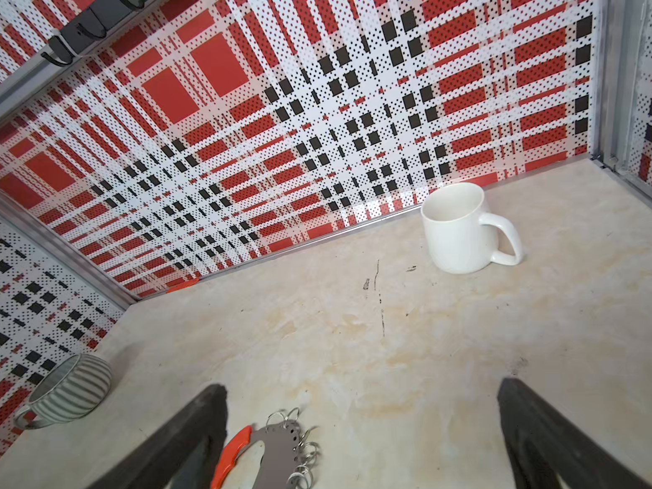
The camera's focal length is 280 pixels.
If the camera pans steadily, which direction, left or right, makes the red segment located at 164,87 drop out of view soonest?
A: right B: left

A

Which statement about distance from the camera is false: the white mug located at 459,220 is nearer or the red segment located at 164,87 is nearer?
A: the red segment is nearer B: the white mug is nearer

A

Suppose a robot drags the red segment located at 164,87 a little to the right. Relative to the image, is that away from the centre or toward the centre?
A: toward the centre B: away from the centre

A

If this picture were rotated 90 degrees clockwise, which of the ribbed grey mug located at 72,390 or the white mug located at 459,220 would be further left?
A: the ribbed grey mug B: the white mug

A

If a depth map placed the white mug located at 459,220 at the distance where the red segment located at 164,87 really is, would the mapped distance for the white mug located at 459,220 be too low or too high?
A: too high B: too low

A

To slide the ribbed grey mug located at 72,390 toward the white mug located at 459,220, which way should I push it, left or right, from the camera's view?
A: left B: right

B

